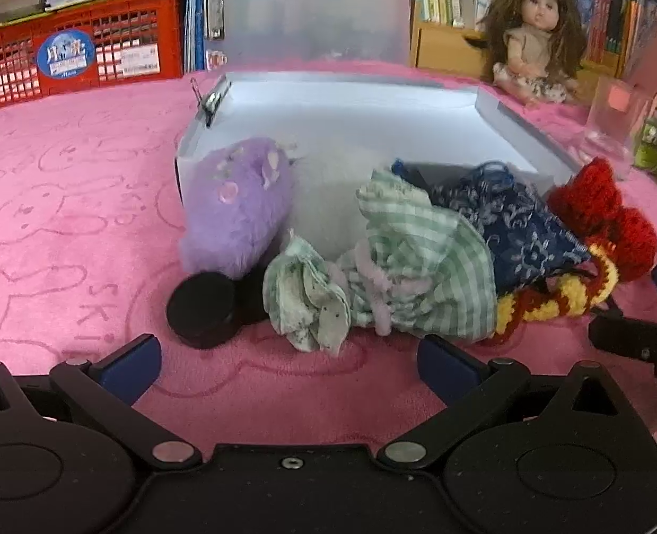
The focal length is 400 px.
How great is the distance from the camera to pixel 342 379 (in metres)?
0.154

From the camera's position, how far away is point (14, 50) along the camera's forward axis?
15.88 inches

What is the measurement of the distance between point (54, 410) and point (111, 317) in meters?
0.094

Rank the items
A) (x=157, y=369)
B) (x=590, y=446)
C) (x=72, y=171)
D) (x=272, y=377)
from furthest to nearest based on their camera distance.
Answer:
1. (x=72, y=171)
2. (x=272, y=377)
3. (x=157, y=369)
4. (x=590, y=446)

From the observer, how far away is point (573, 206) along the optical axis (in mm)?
220

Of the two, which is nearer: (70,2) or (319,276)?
(319,276)

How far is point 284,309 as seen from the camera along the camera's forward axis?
0.457 feet

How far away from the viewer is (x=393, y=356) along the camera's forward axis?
0.165 m

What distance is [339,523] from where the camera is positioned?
0.156 ft

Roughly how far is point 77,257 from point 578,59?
2.510 feet

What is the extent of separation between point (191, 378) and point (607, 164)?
278 millimetres

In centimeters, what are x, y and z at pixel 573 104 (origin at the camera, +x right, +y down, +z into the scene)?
(43.8, -27.3, 55.4)

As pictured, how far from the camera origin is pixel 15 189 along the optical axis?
0.244 meters

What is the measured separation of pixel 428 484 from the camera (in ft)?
0.181

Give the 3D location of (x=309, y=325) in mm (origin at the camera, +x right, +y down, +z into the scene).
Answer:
(-7, 22, 144)

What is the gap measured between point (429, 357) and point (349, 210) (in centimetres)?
8.4

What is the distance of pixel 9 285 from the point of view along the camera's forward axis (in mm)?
167

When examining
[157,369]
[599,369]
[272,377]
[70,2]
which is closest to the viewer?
[599,369]

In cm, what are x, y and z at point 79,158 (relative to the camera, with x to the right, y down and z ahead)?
(-21.7, -9.4, 28.8)

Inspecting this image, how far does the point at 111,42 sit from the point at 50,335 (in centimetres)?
50.8

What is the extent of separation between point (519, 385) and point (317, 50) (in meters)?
0.584

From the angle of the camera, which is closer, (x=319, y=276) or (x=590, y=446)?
(x=590, y=446)

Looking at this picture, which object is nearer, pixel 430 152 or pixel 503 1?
pixel 430 152
